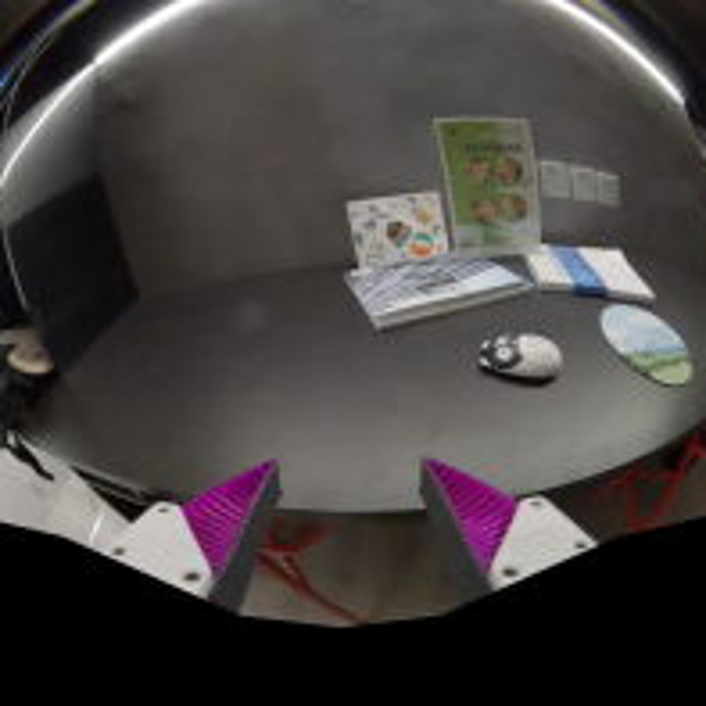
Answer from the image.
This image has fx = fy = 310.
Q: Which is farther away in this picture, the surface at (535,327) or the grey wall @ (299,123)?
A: Farther: the grey wall @ (299,123)
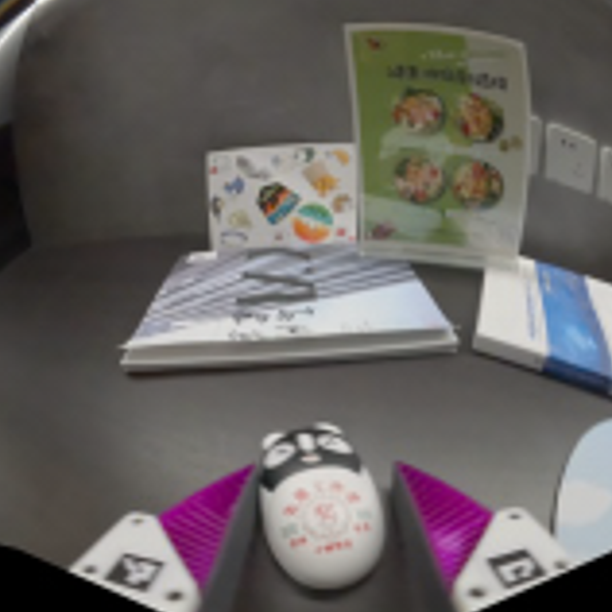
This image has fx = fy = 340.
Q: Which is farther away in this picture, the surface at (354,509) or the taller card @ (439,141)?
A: Farther: the taller card @ (439,141)
